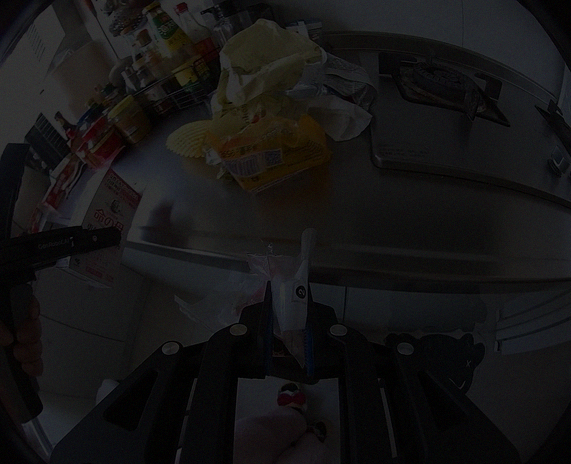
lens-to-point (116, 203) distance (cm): 17.2
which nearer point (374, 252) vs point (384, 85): point (374, 252)
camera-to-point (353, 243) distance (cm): 15.6
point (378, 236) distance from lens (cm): 15.3
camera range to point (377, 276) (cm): 14.2
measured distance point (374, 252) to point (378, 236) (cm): 1.4
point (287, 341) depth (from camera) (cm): 8.9
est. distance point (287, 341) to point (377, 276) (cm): 8.5
